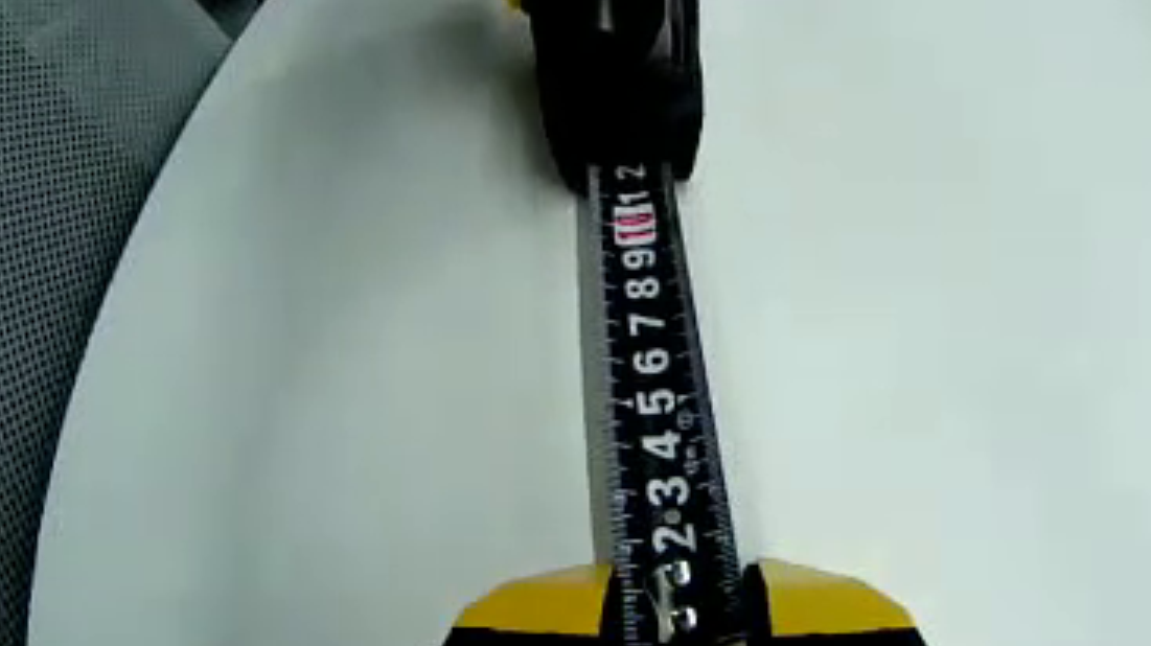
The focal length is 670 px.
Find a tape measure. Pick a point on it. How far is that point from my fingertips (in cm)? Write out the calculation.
Where the fingertips would meet: at (684, 558), depth ≈ 12.5 cm
Tape measure: at (663, 465), depth ≈ 12.6 cm
Forward = object depth - fingertip depth = 12.6 - 12.5 = 0.1 cm
Right of the fingertips ≈ -0.4 cm
Down from the fingertips ≈ -2.1 cm
Distance = √(forward² + right² + down²) = √(0.1² + (-0.4)² + (-2.1)²) = 2.1 cm
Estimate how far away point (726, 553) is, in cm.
11.2
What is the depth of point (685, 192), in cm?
19.3
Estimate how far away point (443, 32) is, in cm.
25.6
